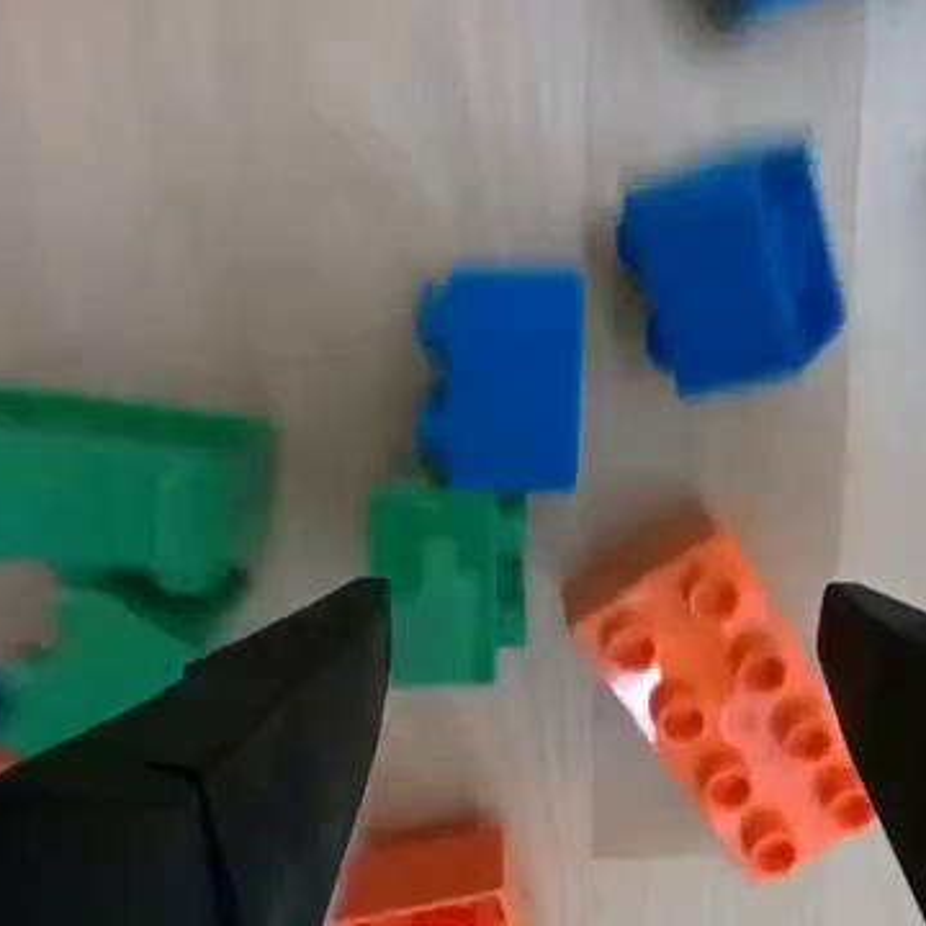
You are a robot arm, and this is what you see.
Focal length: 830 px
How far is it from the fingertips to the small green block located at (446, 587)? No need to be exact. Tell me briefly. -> Estimated at 3 cm.
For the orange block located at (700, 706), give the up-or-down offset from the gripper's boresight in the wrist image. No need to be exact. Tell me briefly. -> Roughly 4 cm down.
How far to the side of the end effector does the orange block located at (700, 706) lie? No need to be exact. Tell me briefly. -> Best guess: 2 cm to the right.
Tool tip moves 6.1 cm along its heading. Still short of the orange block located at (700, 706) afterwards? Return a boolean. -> false
